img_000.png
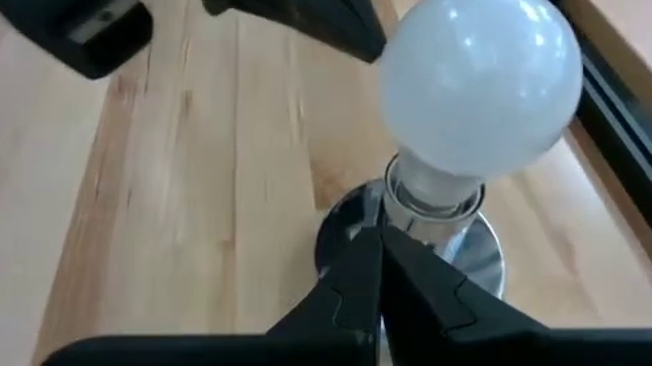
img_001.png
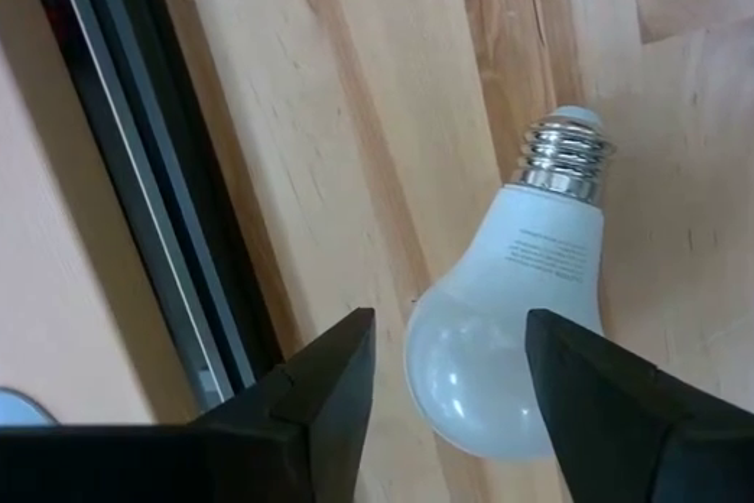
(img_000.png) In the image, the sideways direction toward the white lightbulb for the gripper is right.
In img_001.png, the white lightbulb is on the right.
